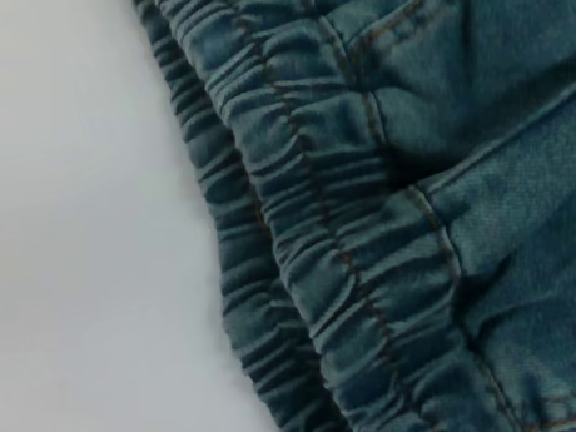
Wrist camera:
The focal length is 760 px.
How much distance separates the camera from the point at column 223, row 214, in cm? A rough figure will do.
22 cm
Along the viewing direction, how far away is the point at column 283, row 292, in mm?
214 mm
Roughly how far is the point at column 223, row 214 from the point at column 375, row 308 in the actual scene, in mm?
53 mm
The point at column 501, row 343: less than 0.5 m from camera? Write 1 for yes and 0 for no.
1
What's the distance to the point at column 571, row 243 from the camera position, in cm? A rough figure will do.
20 cm
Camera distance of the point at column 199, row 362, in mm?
224 mm
